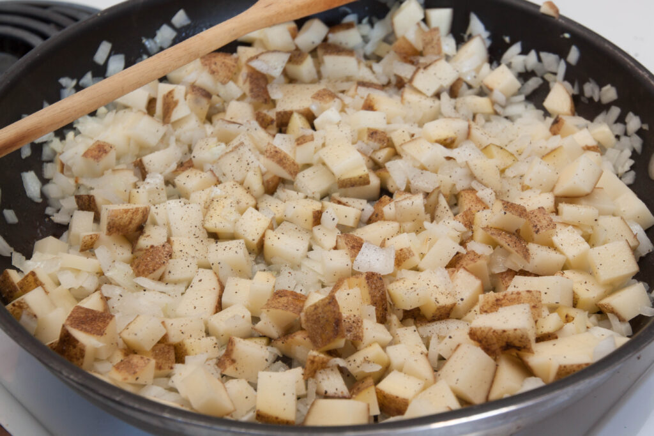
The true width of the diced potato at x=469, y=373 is 2 cm.
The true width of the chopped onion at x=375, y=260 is 1 cm.
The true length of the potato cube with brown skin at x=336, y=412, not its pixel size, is 2 cm.
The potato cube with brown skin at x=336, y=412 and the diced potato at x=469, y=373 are 4 cm apart.
